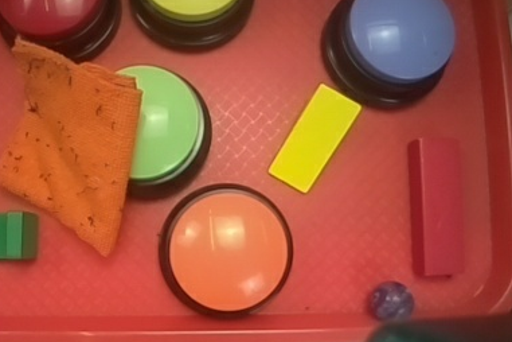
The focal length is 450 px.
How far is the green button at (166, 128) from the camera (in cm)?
27.7
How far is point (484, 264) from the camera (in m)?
0.300
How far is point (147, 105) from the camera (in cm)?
26.9
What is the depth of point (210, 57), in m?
0.305
